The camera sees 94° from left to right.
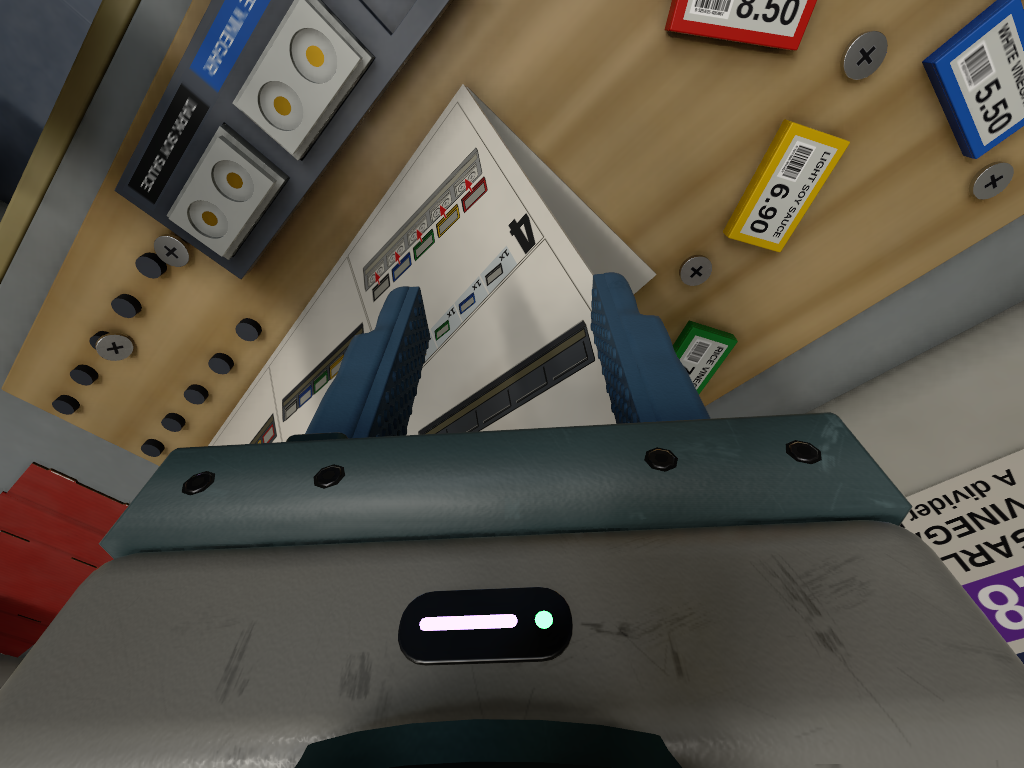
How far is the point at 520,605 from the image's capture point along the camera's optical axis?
0.054 meters

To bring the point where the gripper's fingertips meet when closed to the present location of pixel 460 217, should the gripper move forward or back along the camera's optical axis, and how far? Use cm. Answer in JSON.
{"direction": "forward", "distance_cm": 11.6}

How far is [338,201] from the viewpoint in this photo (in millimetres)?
345

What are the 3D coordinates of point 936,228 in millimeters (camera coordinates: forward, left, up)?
(359, -318, 116)

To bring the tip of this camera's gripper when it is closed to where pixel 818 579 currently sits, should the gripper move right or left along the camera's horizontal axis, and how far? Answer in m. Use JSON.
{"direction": "right", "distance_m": 0.036}

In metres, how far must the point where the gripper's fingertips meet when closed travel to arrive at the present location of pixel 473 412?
0.097

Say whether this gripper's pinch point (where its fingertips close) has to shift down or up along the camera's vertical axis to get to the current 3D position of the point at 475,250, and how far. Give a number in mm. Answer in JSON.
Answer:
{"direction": "up", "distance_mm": 48}

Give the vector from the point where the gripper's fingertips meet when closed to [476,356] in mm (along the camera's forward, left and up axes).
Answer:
(90, 17, -12)

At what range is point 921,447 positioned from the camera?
0.399 meters

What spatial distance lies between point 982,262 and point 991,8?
19.3 centimetres

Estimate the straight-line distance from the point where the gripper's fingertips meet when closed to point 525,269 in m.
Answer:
0.083

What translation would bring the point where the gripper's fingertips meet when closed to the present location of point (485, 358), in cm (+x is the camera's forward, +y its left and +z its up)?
(8.6, 1.2, -1.3)

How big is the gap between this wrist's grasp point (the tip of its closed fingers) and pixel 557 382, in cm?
6.3

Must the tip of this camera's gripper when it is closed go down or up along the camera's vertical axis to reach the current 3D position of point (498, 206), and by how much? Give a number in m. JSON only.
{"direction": "up", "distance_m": 0.070}

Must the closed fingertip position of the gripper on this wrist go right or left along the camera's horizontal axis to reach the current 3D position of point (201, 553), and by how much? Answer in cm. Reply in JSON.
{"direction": "left", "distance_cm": 4.0}

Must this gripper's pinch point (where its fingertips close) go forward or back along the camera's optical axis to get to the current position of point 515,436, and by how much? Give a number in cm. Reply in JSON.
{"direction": "back", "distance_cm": 8.4}

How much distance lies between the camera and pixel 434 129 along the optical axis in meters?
0.309

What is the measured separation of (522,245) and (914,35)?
27.7 centimetres

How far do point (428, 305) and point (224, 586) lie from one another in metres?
0.238

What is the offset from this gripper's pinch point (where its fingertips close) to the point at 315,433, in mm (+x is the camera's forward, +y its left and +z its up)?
(-65, 38, -36)
